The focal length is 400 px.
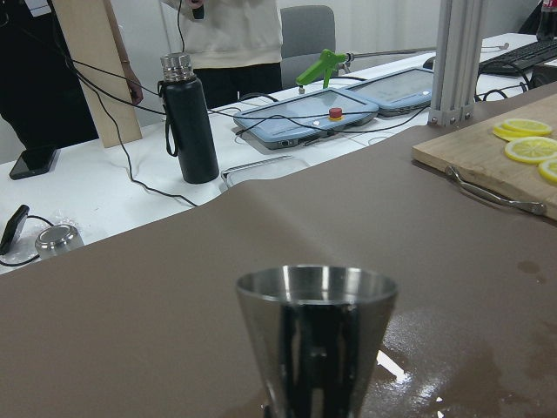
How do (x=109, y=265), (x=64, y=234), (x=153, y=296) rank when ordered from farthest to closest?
(x=64, y=234) → (x=109, y=265) → (x=153, y=296)

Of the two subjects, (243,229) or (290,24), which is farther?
(290,24)

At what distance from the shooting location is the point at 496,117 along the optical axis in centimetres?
58.3

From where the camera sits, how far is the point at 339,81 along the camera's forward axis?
1234mm

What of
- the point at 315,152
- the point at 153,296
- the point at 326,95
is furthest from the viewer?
the point at 326,95

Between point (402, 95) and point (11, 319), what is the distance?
936 millimetres

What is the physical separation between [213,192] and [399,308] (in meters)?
0.479

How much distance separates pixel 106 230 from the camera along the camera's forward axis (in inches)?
25.92

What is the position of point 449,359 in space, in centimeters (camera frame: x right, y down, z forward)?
(11.4, 9.9, 27.1)

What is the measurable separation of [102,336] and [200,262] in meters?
0.106

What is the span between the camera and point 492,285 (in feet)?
1.066

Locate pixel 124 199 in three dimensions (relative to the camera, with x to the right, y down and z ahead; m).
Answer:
(-0.282, -0.021, 0.741)

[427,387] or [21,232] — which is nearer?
[427,387]

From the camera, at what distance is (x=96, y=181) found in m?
0.821

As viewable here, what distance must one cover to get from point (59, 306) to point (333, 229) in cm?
26.3

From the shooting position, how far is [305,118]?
36.19 inches

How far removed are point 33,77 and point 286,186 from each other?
1.094 metres

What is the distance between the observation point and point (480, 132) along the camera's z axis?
0.539m

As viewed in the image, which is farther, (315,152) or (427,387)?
(315,152)

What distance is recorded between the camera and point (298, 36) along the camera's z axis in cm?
220.1

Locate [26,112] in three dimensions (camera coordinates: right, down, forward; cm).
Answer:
(-78.6, -30.7, 125.6)

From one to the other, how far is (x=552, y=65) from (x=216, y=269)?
100.7 centimetres

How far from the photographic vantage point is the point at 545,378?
0.252 meters
